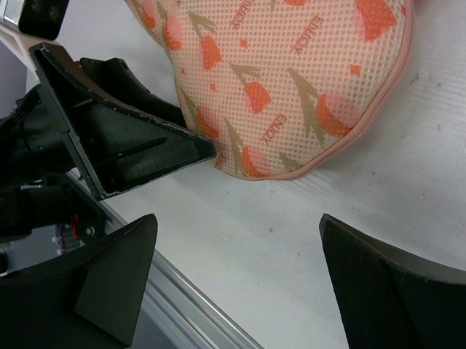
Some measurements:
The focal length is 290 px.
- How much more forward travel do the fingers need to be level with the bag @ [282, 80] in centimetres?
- 8.4 centimeters
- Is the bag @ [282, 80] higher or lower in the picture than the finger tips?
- Higher
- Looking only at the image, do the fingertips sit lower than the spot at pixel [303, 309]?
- No
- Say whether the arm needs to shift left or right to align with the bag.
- Right
